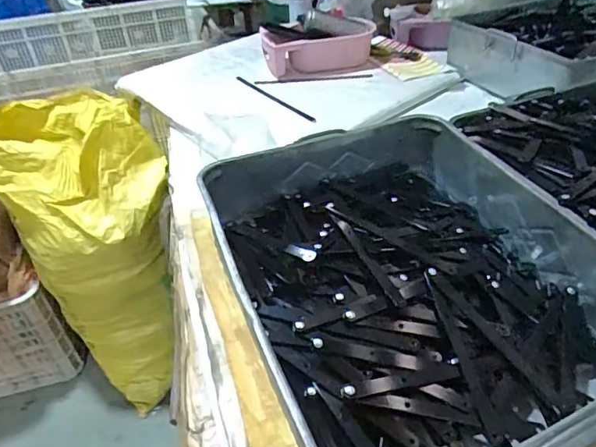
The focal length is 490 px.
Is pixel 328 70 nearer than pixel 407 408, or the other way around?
pixel 407 408

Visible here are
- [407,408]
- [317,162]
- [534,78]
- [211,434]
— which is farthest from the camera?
[534,78]

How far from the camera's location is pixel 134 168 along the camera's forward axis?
1164 millimetres

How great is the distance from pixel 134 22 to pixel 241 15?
567 millimetres

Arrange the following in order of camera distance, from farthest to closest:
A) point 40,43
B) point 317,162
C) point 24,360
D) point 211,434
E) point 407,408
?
point 40,43
point 24,360
point 317,162
point 211,434
point 407,408

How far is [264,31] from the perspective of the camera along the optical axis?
1228 mm

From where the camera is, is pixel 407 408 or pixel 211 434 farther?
pixel 211 434

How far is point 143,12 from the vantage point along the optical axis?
2323 millimetres

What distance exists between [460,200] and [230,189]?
365 millimetres

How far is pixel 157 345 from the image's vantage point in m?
1.371

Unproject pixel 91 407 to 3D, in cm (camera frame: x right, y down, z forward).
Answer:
(-60.4, 54.0, 146.2)

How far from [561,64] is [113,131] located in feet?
3.396

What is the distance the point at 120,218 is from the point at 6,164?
0.892 ft

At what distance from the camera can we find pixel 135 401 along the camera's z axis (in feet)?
4.807

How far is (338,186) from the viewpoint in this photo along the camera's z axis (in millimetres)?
776

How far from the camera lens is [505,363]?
21.29 inches

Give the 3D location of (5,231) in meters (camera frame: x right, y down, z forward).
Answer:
(-0.758, 0.020, 1.290)

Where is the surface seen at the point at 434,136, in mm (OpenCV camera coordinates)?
(221, -140, 783)

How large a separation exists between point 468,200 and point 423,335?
0.285m

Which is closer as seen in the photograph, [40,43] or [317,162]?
[317,162]

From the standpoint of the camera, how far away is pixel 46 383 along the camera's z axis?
1529mm

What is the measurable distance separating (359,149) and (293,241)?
19.1cm

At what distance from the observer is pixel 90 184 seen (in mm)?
1243
